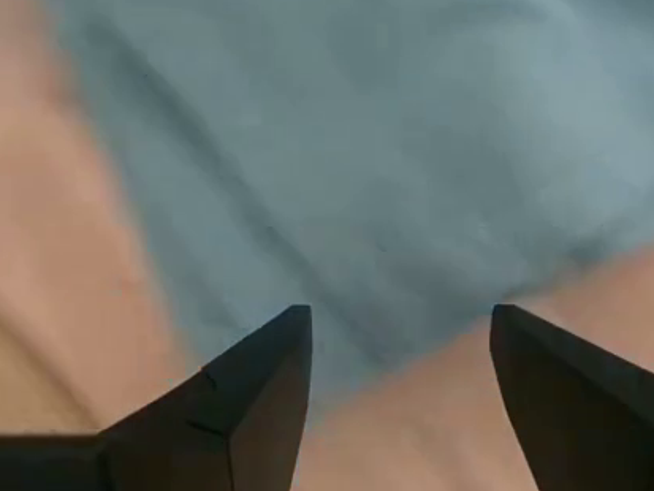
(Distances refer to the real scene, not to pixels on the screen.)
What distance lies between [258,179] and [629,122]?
4.43 inches

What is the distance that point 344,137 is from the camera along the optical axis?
0.149 meters

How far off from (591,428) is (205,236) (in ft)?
0.355

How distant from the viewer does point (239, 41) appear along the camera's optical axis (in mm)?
153

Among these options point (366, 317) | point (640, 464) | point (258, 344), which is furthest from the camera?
point (366, 317)

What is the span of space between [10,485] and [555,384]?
2.80 inches

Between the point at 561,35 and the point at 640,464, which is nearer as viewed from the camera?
the point at 640,464

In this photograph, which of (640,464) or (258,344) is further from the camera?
(258,344)

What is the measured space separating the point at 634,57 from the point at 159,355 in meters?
0.166

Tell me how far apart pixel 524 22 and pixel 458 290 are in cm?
8.5

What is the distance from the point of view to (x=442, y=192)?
0.147 m

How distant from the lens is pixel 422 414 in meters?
0.140

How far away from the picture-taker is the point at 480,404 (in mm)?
140

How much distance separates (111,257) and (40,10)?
0.079 meters

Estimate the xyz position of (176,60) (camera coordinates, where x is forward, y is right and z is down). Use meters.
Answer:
(0.153, -0.044, -0.055)

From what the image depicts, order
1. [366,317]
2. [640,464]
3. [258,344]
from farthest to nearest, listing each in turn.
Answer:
[366,317] > [258,344] > [640,464]

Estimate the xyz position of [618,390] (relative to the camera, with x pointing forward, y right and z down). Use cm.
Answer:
(6.6, 3.9, 1.9)

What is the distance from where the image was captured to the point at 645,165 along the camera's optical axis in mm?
148

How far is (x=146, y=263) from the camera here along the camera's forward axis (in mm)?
145

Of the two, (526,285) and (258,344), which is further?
(526,285)

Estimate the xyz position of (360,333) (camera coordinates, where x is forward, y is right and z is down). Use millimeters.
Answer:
(142, 9, 24)

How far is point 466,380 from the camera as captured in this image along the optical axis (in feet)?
0.461

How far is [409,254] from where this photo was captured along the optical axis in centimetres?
14.5
